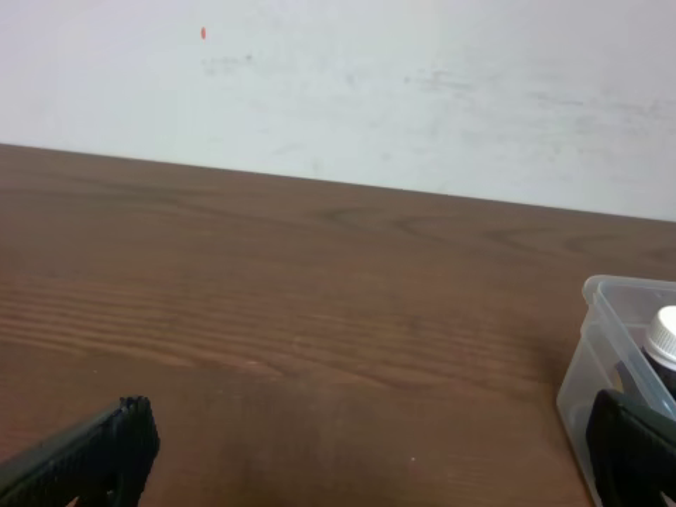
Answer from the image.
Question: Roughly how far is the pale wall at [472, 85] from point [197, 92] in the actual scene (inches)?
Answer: 13.1 in.

